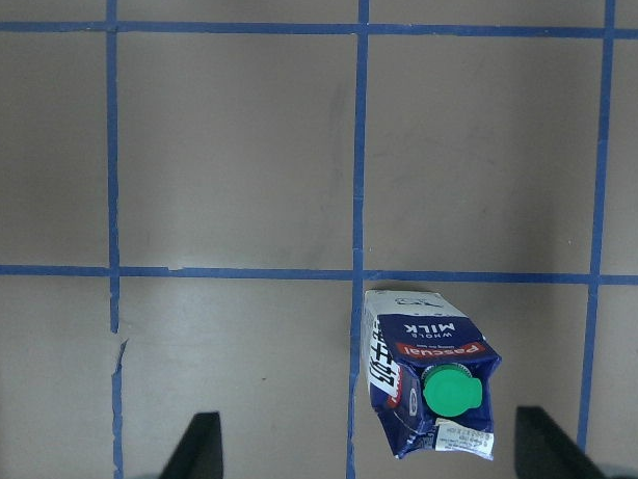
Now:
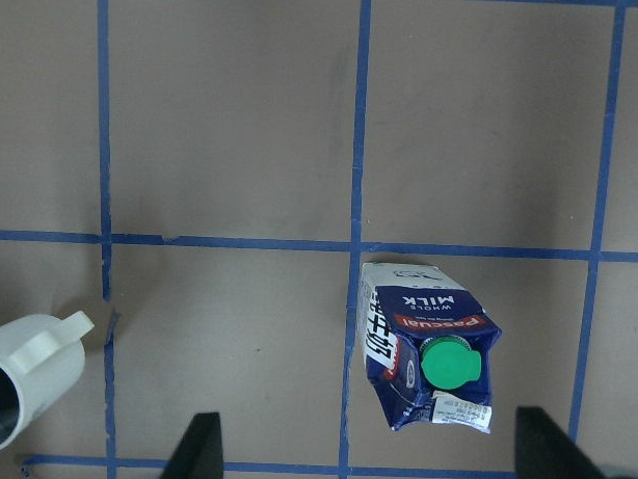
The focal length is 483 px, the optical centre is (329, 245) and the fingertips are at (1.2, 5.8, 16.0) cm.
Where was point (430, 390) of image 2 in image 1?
[432, 418]
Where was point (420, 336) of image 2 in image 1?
[421, 364]
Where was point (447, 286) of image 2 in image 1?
[448, 313]
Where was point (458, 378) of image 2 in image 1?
[460, 406]
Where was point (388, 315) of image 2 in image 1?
[389, 343]
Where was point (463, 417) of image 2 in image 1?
[466, 444]
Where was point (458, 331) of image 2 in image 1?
[459, 359]
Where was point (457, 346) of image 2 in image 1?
[458, 374]
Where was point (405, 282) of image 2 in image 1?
[407, 310]
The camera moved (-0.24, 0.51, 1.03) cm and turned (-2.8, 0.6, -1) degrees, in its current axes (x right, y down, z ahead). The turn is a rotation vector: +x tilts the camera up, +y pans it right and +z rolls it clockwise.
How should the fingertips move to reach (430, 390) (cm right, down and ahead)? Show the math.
Same point in image 1: (432, 418)
Lens distortion: small
Corrected for the turn = (432, 418) rotated by (2.8, -0.6, 1) degrees = (422, 393)
Disparity in x = 422 − 430 = -8 px, too small to triangulate
Estimated depth ≈ 29.7 cm
Right of the camera = (x − centre x) × depth ÷ focal length = (430 − 329) × 29.7 ÷ 483 = 6.2 cm
Down from the camera = (y − centre y) × depth ÷ focal length = (390 − 245) × 29.7 ÷ 483 = 8.9 cm
From the fingertips = (right, down, depth) − fingertips = (6.2, 8.9, 29.7) − (1.2, 5.8, 16.0) = (5.0, 3.1, 13.7) cm
Is that point where the fingertips would close? no
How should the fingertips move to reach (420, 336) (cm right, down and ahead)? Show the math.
Same point in image 1: (421, 364)
Lens distortion: small
Corrected for the turn = (421, 364) rotated by (2.8, -0.6, 1) degrees = (413, 341)
Disparity in x = 413 − 420 = -7 px, too small to triangulate
Estimated depth ≈ 29.6 cm
Right of the camera = (x − centre x) × depth ÷ focal length = (420 − 329) × 29.6 ÷ 483 = 5.6 cm
Down from the camera = (y − centre y) × depth ÷ focal length = (336 − 245) × 29.6 ÷ 483 = 5.6 cm
From the fingertips = (right, down, depth) − fingertips = (5.6, 5.6, 29.6) − (1.2, 5.8, 16.0) = (4.4, -0.2, 13.6) cm
Is that point where the fingertips would close? no
